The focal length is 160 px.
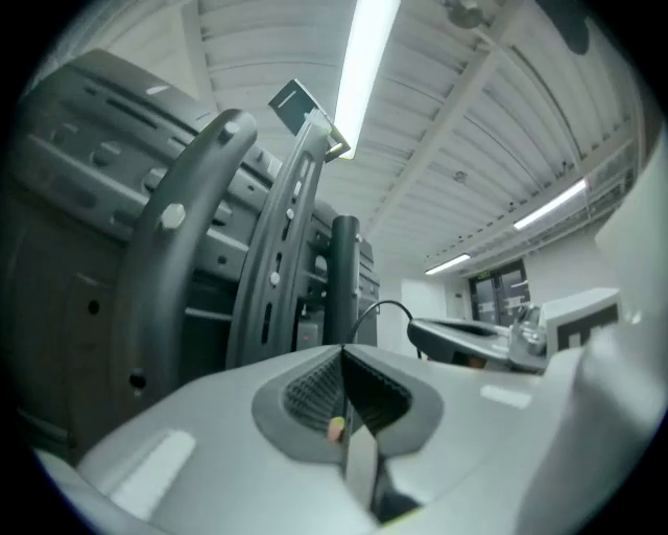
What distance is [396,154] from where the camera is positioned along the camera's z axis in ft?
4.376

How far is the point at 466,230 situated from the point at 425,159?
197.1cm

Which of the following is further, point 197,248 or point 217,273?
point 217,273

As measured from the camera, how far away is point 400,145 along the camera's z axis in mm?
1236

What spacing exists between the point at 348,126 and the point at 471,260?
13.294ft

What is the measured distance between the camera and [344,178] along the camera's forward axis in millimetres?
1710

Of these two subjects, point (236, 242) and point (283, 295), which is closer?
point (236, 242)

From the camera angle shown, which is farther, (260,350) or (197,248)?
(260,350)

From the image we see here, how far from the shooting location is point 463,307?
3.712m

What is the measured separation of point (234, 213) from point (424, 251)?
379.9cm

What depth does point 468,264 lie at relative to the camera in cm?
348.7

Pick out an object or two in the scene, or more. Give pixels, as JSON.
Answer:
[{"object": "cable", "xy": [380, 303]}]

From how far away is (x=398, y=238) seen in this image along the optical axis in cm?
291.0

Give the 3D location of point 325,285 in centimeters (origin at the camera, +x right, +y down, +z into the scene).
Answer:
(-1.9, 2.8, 24.2)

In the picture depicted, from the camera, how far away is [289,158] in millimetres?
211

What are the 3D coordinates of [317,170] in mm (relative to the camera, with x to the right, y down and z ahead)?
(-36, -177, 261)

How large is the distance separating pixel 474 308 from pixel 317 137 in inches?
217.18

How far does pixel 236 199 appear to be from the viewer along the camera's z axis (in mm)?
144
